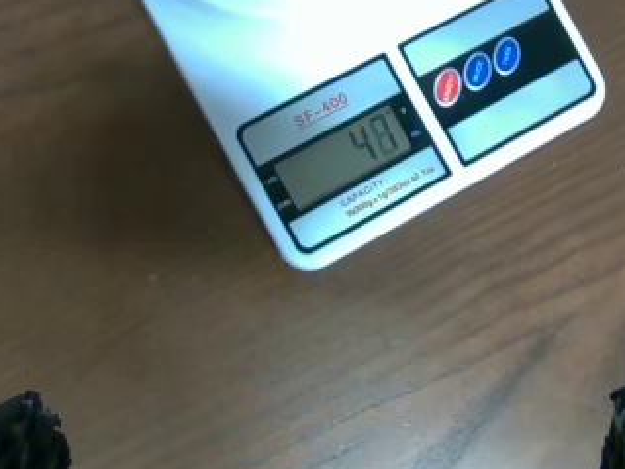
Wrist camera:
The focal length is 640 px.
<question>How far would I have to move to get from the white scale at (198,28) to the spot at pixel (124,365) in a straight line (cm)? Answer in JSON.</question>
<answer>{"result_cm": 13.3}</answer>
<question>What's the distance to the white scale at (198,28) from the camera position (cm)? Answer in JSON.</question>
<answer>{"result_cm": 24.6}</answer>
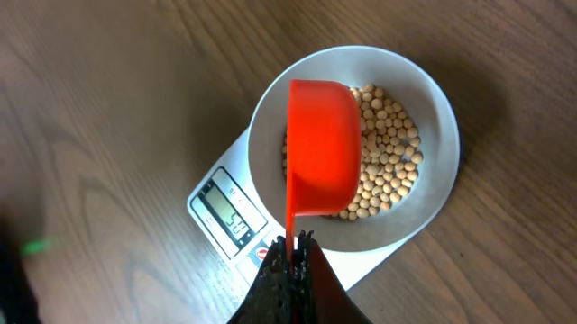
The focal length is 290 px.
<question>How far would I have to move to get from the orange scoop at (320,157) to the spot at pixel (144,165) in a straight line (cm)? Answer in JSON.</question>
<answer>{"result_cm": 27.8}</answer>
<question>What's the distance to the orange scoop at (320,157) from the camera position (cm)? Answer in JSON.</question>
<answer>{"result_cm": 9.9}</answer>
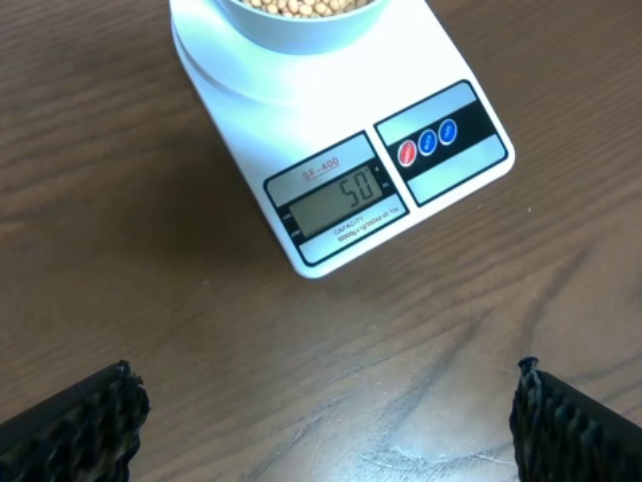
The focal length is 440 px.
<question>How far would I have to move to get from the display at (343,201) to the spot at pixel (466,245) in a straight line (cm)? Answer in JSON.</question>
<answer>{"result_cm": 8.2}</answer>
<question>What's the distance to the spot at pixel (333,415) from the camera position (cm)? Answer in JSON.</question>
<answer>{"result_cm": 24.3}</answer>
